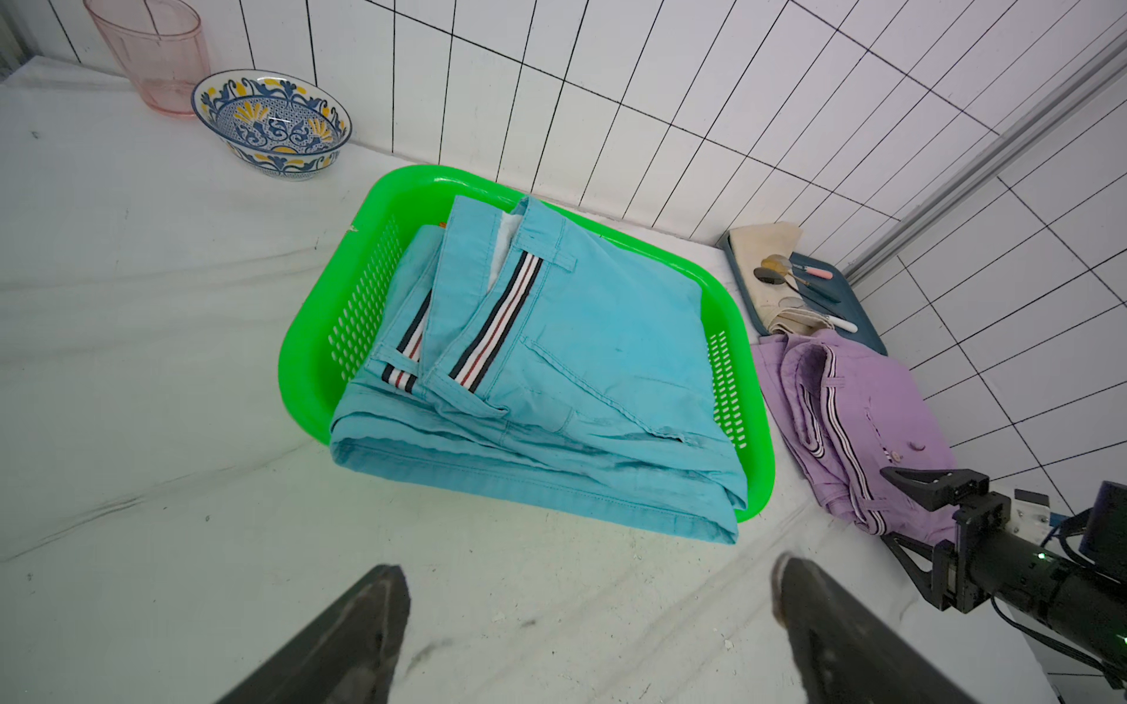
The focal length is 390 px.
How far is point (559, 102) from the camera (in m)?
0.48
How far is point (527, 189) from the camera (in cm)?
56.6
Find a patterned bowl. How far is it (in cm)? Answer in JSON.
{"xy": [283, 125], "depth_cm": 43.0}
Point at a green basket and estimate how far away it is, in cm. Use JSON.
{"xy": [330, 335], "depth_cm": 24.0}
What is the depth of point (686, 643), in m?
0.33
